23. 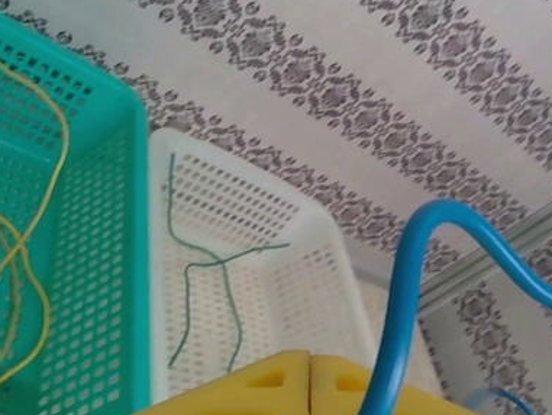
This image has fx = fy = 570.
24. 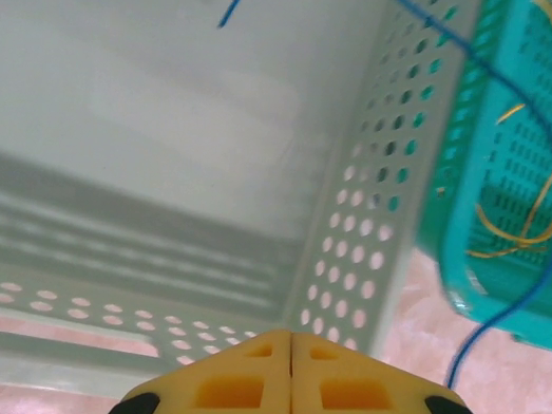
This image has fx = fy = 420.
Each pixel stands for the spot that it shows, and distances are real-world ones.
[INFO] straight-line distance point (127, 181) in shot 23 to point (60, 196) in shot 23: 3.8 inches
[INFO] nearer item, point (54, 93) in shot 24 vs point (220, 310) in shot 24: point (54, 93) in shot 24
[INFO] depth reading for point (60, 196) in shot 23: 21.3 inches
